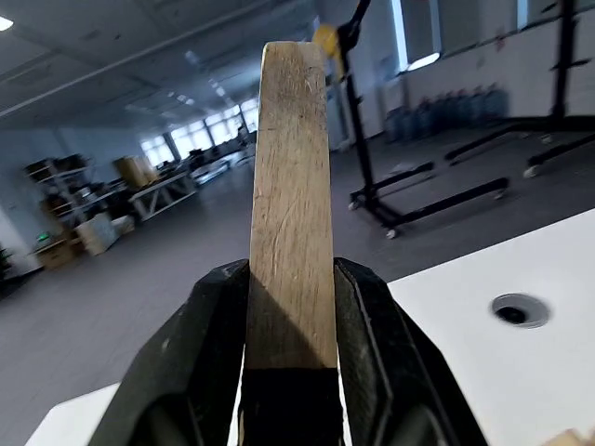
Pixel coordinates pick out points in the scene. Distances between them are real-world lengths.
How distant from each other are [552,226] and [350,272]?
50.0cm

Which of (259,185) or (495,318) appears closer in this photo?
(259,185)

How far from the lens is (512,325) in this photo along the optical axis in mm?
309

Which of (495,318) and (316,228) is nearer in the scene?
(316,228)

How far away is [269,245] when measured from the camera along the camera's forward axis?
0.299ft

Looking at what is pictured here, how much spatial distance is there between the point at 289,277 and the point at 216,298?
2.7cm

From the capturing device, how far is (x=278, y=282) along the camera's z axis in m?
0.086

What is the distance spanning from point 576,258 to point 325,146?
42.4 cm

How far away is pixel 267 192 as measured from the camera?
0.100m

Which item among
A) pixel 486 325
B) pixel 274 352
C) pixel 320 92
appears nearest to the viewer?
pixel 274 352

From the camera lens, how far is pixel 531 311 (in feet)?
1.034

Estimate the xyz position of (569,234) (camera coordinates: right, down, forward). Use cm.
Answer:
(37.9, -1.2, 39.1)

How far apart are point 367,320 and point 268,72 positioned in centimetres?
11.0

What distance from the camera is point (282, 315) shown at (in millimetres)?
83

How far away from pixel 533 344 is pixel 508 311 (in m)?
0.048

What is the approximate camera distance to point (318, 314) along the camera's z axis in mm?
83

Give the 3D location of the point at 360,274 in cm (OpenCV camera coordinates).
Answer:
(1.7, 0.9, 7.5)

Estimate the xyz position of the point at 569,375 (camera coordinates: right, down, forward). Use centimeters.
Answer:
(24.1, 11.8, 24.6)

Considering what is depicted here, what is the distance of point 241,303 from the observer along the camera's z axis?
79 millimetres

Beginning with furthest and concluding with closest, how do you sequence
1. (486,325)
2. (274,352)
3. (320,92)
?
(486,325) → (320,92) → (274,352)

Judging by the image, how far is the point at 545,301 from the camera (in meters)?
0.319

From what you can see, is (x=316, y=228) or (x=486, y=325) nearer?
(x=316, y=228)
